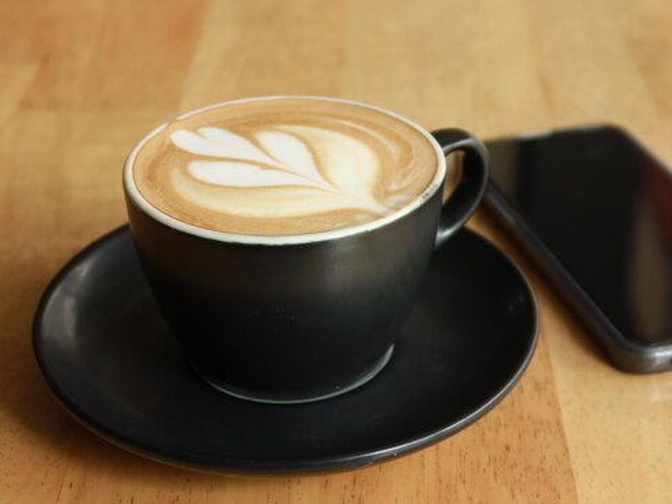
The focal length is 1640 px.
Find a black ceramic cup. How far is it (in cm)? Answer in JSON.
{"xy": [300, 285], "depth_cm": 47.1}
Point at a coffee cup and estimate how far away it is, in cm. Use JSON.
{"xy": [294, 237], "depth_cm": 46.3}
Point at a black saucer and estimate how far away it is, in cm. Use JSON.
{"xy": [281, 438], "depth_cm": 48.4}
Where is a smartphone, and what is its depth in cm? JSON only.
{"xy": [642, 252], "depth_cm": 58.8}
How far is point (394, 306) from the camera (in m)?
0.500
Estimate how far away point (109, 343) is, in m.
0.524
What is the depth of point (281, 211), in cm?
47.8
